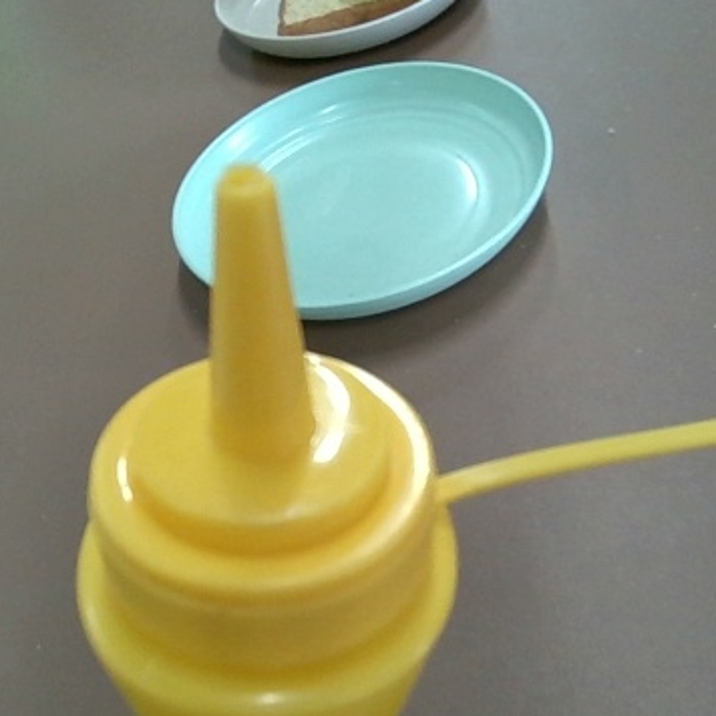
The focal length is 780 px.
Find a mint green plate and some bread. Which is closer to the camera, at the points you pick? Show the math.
Mint green plate: pixel (411, 169), depth ≈ 42.3 cm
Bread: pixel (322, 3), depth ≈ 53.9 cm
Depths: 42.3 < 53.9
Closer to the camera: mint green plate
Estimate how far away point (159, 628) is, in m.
0.094
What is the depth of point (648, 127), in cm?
40.8
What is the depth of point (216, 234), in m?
0.084
